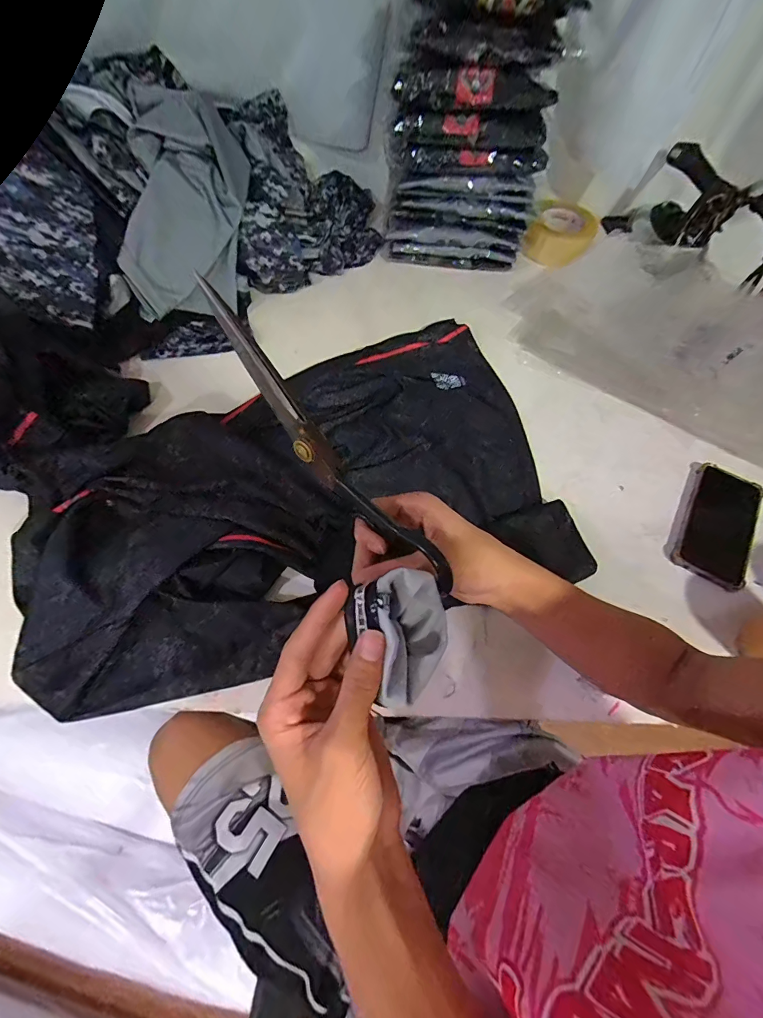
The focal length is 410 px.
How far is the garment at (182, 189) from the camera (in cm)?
60.6
